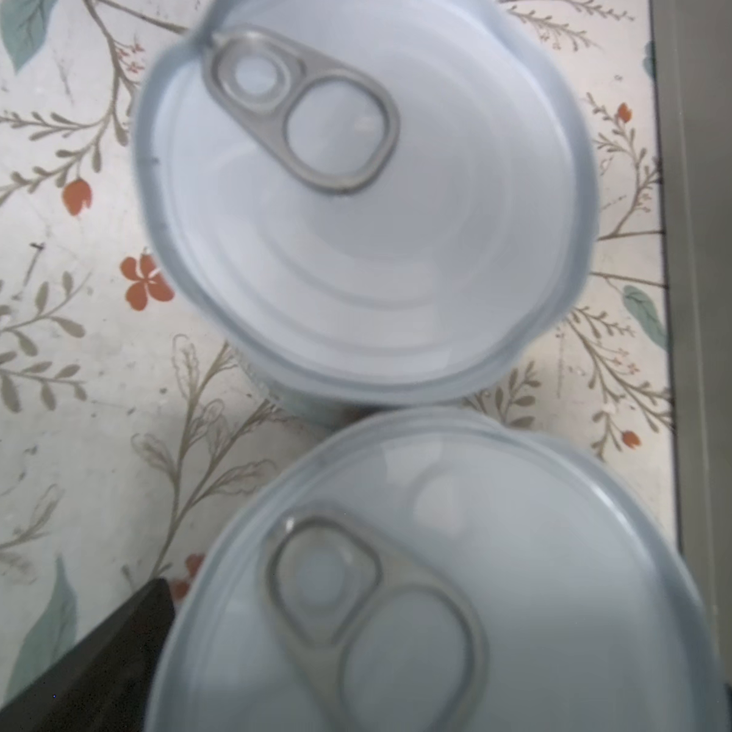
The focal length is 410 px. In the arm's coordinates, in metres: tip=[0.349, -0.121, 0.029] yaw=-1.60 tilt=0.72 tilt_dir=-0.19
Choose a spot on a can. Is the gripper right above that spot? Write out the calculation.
Can: pixel (363, 156)
Spot straight below the gripper: (362, 585)
Gap right in the image ~ -0.008 m
Gap up in the image ~ 0.074 m
Image right, in the arm's axes = (cos(yaw), sin(yaw)) = (cos(-1.60), sin(-1.60)) = (-0.029, -1.000)
Image up, in the arm's axes = (-sin(yaw), cos(yaw)) = (1.000, -0.029)
Move = gap right * image right + gap up * image up = -0.008 * (-0.029, -1.000) + 0.074 * (1.000, -0.029) = (0.074, 0.006) m
New position = tip + move = (0.349, -0.121) + (0.074, 0.006) = (0.423, -0.115) m
Distance to move = sqrt(0.074**2 + 0.006**2) = 0.074 m
Lined up (within 0.02 m)? 0.074 >= 0.02, so no
